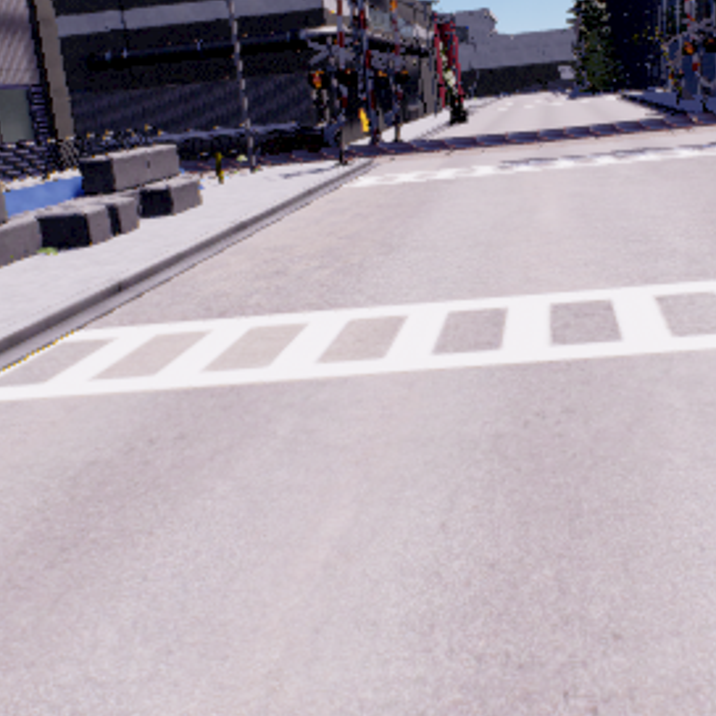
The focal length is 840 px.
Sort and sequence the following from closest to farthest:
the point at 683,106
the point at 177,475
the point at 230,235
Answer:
the point at 177,475 → the point at 230,235 → the point at 683,106

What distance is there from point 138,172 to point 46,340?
12486mm

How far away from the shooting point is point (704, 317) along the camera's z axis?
986 centimetres

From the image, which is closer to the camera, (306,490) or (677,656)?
(677,656)

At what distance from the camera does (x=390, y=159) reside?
117 feet

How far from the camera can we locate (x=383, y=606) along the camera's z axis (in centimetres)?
559

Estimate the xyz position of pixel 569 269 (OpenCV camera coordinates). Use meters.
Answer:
(3.40, -1.43, 13.08)

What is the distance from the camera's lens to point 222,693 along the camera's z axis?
5141 mm

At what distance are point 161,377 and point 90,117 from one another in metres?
36.0

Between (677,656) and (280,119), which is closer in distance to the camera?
(677,656)

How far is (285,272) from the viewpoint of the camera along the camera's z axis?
15.9m

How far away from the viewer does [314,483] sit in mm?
7379

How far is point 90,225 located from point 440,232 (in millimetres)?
8120

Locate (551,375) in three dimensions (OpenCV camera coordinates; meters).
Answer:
(2.06, 0.15, 8.83)

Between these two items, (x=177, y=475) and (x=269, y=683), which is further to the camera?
(x=177, y=475)

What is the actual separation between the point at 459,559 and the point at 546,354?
4.07 m

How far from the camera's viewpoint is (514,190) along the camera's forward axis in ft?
74.3

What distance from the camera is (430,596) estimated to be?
18.4 feet

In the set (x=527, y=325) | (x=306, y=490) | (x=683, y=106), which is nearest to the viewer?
(x=306, y=490)

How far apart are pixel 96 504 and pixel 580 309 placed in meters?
6.23

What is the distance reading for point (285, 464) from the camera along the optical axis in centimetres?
782

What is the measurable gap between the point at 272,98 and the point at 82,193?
62.6 ft

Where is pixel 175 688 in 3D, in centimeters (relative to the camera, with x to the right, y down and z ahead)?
(-94, 173, 527)
